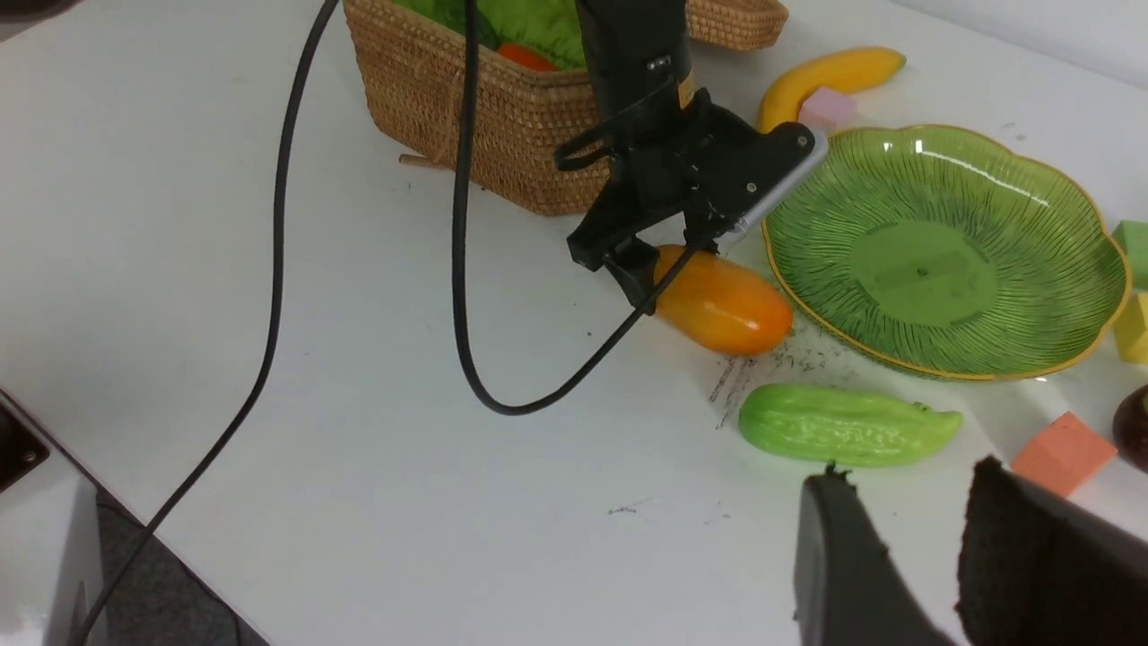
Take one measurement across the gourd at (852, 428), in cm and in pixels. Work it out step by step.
True span ~ 12.4 cm
Edges: (739, 412), (948, 442)
Apparent span = sqrt((948 - 739)**2 + (442 - 412)**2) = 211 px
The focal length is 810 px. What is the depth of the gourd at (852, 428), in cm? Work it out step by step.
Distance = focal length * true span / apparent span = 810 * 12.4 / 211 = 47.6 cm
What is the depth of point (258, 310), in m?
0.608
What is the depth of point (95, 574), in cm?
53.9
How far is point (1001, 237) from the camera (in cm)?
62.6
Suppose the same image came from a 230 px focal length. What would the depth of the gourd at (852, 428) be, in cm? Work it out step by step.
Distance = focal length * true span / apparent span = 230 * 12.4 / 211 = 13.5 cm
